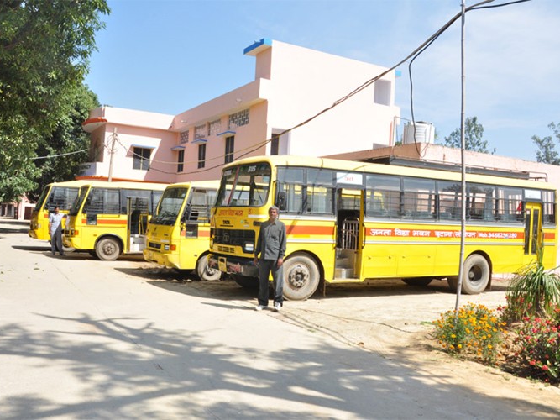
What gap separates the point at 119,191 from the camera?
1770 cm

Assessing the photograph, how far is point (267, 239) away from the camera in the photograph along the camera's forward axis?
9.05 meters

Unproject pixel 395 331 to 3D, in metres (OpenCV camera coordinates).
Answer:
(1.75, 1.83, 8.04)

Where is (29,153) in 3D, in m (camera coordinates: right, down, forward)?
(-6.47, -1.47, 13.72)

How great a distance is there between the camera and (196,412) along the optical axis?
4.22 metres

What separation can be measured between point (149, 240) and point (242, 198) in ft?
13.1

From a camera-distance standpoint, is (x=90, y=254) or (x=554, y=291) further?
(x=90, y=254)

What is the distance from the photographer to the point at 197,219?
42.3 feet

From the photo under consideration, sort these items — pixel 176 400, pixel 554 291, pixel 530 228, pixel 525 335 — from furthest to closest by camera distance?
pixel 530 228
pixel 554 291
pixel 525 335
pixel 176 400

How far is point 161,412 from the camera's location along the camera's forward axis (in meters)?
4.15

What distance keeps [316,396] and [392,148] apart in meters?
12.7

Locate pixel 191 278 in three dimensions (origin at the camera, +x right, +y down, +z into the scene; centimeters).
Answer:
(-231, 180, 1395)

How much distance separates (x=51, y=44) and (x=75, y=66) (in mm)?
1296

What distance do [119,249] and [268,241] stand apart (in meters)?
10.3

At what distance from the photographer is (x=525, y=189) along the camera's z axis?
44.8ft

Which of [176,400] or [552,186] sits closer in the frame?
[176,400]

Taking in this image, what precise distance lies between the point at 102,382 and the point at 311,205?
638cm

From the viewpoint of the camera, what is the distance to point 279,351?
6442 millimetres

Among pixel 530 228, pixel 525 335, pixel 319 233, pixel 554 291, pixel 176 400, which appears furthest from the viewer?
pixel 530 228

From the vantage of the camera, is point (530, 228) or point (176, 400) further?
point (530, 228)

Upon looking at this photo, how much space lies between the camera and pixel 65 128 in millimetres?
34473

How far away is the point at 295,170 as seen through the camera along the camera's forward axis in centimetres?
1037

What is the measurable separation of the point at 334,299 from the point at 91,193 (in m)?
9.74
